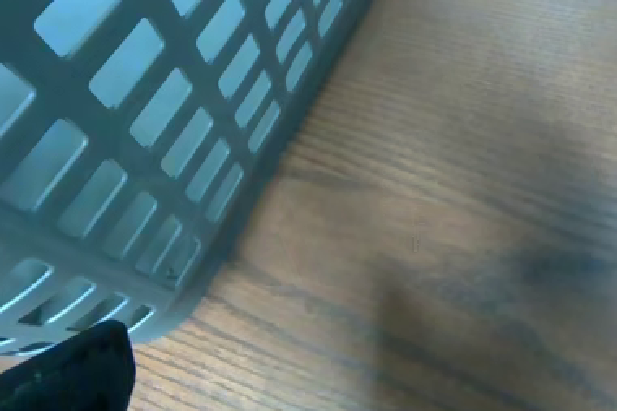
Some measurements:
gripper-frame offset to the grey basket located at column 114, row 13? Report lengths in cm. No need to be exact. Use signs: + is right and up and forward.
[-7, 5, 7]
